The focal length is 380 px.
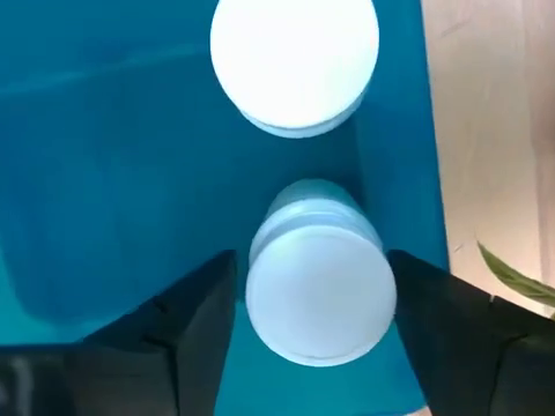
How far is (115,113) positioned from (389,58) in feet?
0.38

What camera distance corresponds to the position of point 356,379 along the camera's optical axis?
0.17 metres

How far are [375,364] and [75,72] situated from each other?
180 mm

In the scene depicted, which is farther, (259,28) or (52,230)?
(52,230)

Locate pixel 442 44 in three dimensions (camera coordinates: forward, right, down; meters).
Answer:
(0.146, 0.065, -0.064)

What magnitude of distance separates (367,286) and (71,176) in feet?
0.46

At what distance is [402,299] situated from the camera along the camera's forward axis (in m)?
0.09

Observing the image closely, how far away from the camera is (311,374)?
17.2 cm

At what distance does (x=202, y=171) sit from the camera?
0.530 feet

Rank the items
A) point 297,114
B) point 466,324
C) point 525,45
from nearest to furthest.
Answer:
point 466,324, point 297,114, point 525,45

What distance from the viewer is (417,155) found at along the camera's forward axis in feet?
0.49

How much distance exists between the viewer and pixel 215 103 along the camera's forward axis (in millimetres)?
156

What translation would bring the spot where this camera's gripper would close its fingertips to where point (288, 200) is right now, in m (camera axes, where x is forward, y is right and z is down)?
(0.008, -0.009, -0.020)

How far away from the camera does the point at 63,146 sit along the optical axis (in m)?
0.17

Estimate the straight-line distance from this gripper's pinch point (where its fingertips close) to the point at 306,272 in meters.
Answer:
0.02

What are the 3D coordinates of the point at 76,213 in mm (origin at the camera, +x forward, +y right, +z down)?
(170, -90, 2)

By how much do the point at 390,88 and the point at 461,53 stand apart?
32 mm

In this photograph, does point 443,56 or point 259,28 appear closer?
point 259,28

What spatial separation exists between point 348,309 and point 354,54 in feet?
0.19

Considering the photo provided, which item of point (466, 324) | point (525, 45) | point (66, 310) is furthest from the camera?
point (66, 310)

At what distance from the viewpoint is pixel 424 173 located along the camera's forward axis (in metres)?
0.15

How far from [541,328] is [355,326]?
3.9 centimetres

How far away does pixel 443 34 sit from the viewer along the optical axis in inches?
5.72

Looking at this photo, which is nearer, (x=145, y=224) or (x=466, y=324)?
(x=466, y=324)

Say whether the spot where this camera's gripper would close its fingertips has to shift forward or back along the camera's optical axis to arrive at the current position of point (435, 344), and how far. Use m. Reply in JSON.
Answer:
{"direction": "back", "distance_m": 0.031}

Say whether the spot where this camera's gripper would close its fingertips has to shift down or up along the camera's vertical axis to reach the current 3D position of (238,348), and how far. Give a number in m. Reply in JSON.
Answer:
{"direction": "down", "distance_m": 0.046}

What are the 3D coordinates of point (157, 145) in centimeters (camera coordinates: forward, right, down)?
(16.1, -5.1, -2.7)
